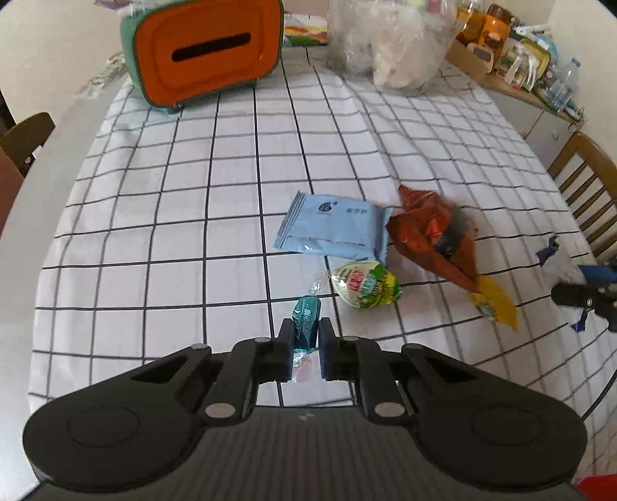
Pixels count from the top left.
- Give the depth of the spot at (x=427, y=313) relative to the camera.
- Maybe 21.2 cm.
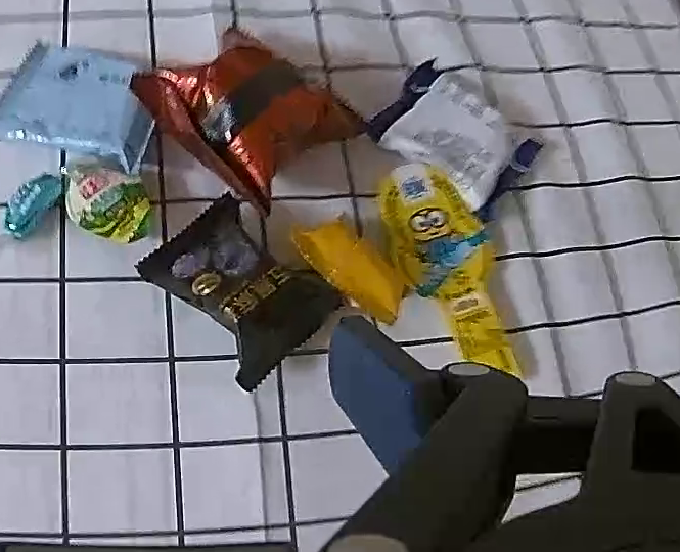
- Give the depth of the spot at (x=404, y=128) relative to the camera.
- Maybe 38.9 cm.
